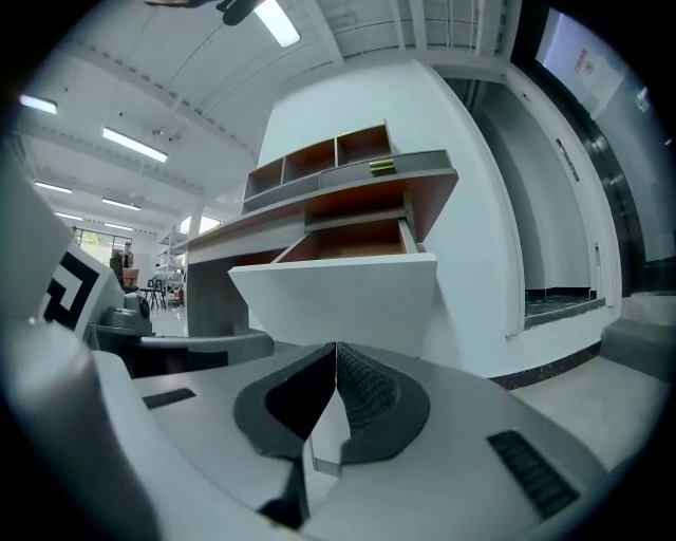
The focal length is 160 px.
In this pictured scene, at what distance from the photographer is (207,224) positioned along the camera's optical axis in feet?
10.171

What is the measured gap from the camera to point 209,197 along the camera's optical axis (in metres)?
2.946

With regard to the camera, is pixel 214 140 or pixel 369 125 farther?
pixel 214 140

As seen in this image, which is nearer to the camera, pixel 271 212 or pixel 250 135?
pixel 271 212

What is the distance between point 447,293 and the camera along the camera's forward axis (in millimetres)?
537

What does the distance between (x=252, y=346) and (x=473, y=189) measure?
0.880 metres

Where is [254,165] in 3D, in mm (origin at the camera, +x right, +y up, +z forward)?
(-1508, 1804, 2382)

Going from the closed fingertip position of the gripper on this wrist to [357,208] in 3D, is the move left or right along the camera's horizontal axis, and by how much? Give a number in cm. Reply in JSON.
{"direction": "right", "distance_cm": 4.8}

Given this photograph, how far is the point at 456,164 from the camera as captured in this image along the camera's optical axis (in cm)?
56.3

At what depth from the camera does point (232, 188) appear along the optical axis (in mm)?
2851

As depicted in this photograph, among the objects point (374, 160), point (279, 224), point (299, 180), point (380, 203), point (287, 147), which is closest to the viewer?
point (374, 160)

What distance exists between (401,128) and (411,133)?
0.220 ft

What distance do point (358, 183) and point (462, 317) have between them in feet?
2.015

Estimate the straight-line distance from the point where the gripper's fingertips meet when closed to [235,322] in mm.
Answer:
833

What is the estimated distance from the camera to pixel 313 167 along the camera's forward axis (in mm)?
816

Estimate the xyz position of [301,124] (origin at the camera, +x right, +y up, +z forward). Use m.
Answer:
(-0.266, 1.033, 0.917)

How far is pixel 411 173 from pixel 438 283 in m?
0.481

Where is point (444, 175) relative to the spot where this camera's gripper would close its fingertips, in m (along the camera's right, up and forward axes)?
(0.173, 0.194, 0.096)

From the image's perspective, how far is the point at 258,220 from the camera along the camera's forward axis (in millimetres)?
354

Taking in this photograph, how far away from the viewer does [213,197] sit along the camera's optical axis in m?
2.977

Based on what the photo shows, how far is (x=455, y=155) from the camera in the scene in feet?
1.855

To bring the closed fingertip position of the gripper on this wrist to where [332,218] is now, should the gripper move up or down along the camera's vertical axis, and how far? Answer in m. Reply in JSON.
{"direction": "up", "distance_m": 0.153}

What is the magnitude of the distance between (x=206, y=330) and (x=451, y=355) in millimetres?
1035

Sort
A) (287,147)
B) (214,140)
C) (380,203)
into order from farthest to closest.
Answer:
(214,140), (287,147), (380,203)

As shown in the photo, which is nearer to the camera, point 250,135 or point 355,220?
point 355,220

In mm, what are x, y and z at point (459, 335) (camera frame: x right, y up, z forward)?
(472, -270, 499)

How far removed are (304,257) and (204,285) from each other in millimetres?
614
